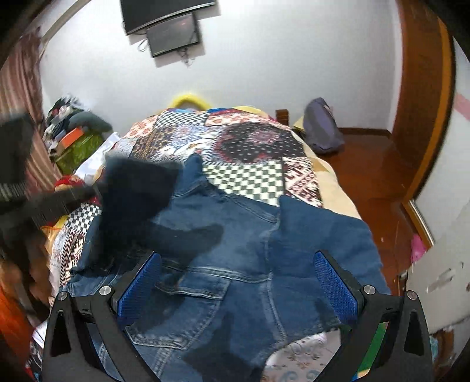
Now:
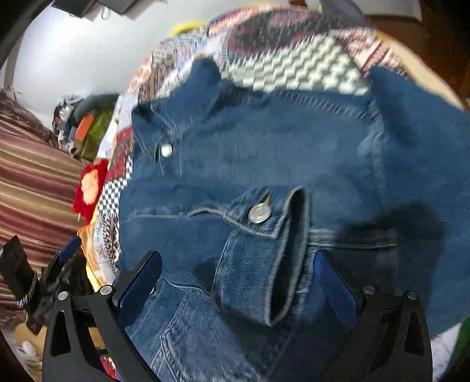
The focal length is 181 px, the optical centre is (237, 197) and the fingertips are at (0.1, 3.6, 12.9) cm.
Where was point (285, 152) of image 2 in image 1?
[224, 231]
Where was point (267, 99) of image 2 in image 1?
[224, 198]
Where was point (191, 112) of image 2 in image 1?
[177, 190]
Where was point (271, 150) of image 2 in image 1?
[216, 228]
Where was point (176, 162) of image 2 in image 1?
[155, 218]
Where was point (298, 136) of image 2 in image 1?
[234, 225]
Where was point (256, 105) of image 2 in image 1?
[217, 200]
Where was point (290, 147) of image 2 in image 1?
[228, 229]
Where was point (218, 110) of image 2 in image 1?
[194, 194]
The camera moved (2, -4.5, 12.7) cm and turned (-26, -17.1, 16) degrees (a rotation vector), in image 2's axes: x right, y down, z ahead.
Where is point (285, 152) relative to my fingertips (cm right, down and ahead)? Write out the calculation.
In image 1: (224, 231)
Lens distortion: too large to triangulate
Depth ~ 16.2 cm
Right of the camera ~ 4.5 cm
Down from the camera ~ -4.2 cm
Offset = (right, down, depth) - fingertips = (4.5, -4.2, 16.2) - (0.1, 3.6, 12.9) = (4.4, -7.8, 3.3) cm
Between the fingers? no
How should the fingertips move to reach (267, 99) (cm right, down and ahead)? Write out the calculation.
In image 1: (224, 198)
Lens distortion: too large to triangulate
Depth ~ 17.8 cm
Right of the camera ~ 3.3 cm
Down from the camera ~ -10.9 cm
Offset = (right, down, depth) - fingertips = (3.3, -10.9, 17.8) - (0.1, 3.6, 12.9) = (3.2, -14.5, 4.9) cm
Between the fingers? no
